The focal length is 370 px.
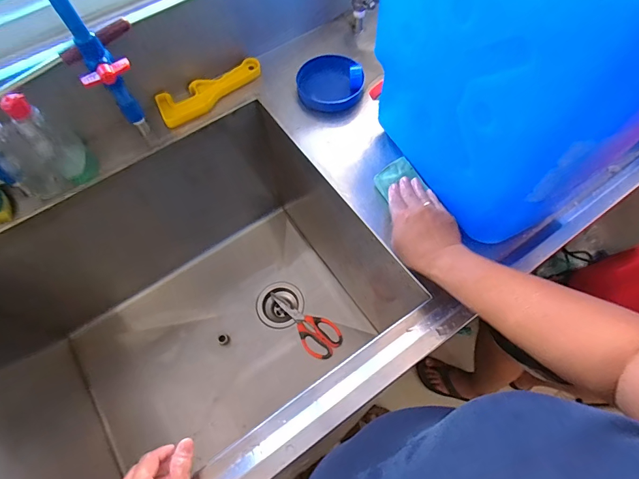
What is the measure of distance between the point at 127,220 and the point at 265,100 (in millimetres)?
617

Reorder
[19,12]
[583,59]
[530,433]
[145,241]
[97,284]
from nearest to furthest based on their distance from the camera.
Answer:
[530,433] → [583,59] → [19,12] → [97,284] → [145,241]

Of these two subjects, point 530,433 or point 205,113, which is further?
point 205,113

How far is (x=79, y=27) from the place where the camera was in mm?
468

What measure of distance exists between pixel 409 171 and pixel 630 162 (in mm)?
346

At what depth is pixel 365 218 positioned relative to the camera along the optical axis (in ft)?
1.845

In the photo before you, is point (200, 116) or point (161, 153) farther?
point (161, 153)

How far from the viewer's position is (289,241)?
0.962m

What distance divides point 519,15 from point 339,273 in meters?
0.687

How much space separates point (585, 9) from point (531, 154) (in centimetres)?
12.7

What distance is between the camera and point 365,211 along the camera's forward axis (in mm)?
567

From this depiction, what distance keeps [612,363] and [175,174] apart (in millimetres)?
1093

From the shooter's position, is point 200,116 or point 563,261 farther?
point 563,261

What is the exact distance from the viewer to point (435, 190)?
53.6 centimetres

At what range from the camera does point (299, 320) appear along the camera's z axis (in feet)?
2.872

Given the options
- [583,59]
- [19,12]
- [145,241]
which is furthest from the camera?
[145,241]

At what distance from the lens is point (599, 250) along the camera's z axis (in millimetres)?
1159

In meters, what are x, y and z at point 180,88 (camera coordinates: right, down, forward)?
(-0.249, -0.269, 0.660)

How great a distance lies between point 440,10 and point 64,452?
84.8 centimetres

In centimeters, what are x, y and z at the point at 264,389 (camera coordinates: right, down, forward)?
(-12.4, 33.3, 82.3)

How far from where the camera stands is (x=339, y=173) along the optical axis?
1.956ft

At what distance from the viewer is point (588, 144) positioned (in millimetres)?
322

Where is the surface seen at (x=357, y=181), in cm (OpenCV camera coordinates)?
(5.9, -9.2, 58.9)
